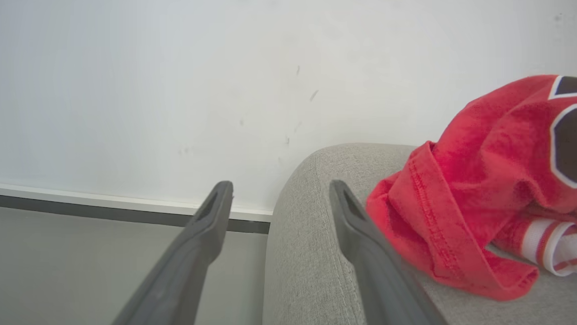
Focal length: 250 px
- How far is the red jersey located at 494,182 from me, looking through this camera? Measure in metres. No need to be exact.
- Around 0.13 metres.
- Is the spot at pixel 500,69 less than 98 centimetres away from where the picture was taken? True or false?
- true
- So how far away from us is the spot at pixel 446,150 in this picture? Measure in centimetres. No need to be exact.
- The spot at pixel 446,150 sits about 16 centimetres away.
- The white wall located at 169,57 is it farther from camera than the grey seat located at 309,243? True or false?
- true
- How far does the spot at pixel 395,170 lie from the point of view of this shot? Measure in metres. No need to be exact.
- Its depth is about 0.25 metres.
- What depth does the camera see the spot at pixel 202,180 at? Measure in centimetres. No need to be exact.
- Approximately 51 centimetres.
